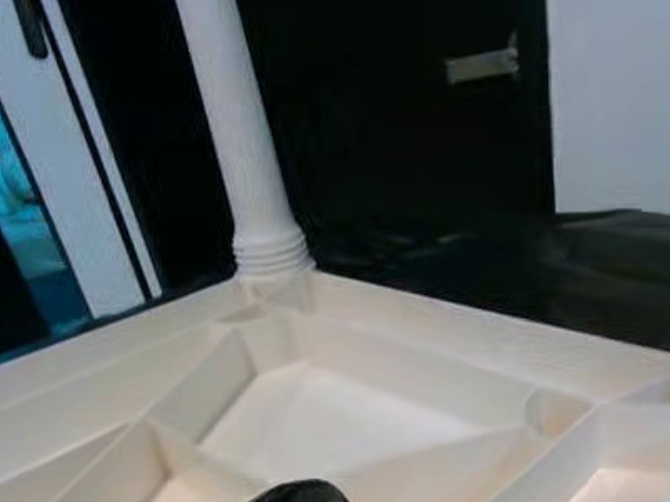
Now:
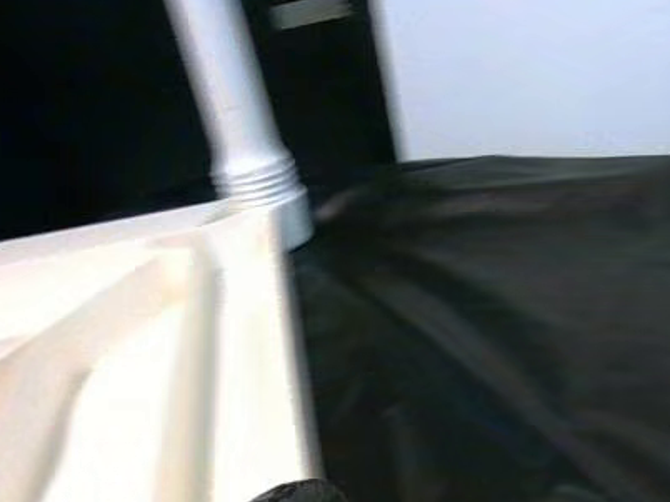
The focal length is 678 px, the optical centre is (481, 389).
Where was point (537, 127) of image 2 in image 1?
out of view
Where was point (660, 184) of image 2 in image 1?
out of view
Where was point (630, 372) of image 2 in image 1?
out of view
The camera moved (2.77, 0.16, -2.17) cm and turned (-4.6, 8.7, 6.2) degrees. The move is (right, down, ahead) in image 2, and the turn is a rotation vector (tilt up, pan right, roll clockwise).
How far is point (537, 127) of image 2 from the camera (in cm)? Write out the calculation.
Match in image 1: out of view, so can't triangulate
Estimated depth ≈ 53.6 cm
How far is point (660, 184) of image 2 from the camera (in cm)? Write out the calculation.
Match in image 1: out of view, so can't triangulate
Estimated depth ≈ 50.7 cm
